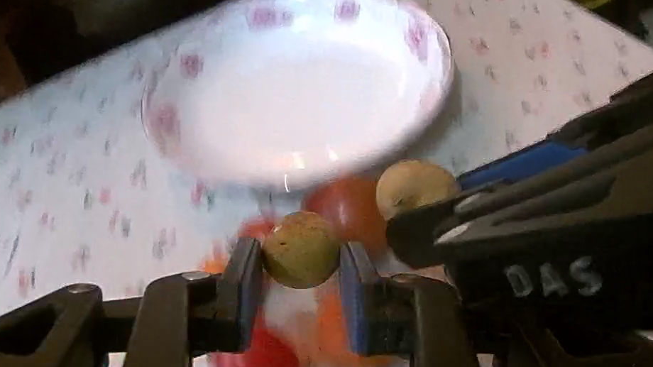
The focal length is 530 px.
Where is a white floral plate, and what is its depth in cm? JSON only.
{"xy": [294, 89], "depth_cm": 33.2}
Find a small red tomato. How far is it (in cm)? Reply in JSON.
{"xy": [270, 361], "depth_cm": 18.7}
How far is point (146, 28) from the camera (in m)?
0.491
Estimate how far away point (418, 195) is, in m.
0.159
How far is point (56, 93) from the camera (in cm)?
39.0
